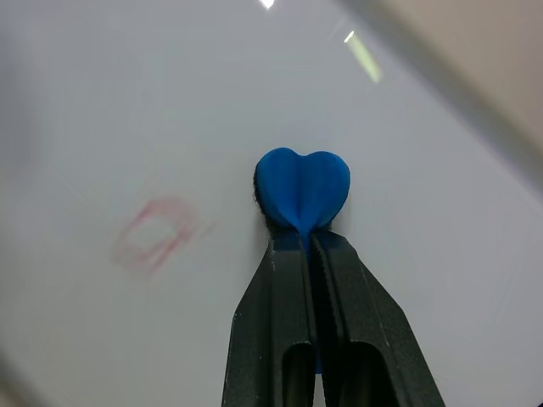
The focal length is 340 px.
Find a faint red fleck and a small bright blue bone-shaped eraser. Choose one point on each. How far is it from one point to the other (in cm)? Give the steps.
Faint red fleck: at (180, 216), depth ~ 11.7 cm
Small bright blue bone-shaped eraser: at (302, 188), depth ~ 10.0 cm
Gap across the image ~ 4.2 cm
Depth gap = 11.7 - 10.0 = 1.7 cm
Total distance = sqrt(gap across the image**2 + depth gap**2) = sqrt(4.2**2 + 1.7**2) = 4.5 cm
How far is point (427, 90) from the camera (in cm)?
11.5
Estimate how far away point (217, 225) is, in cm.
11.6
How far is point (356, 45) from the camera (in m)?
0.12
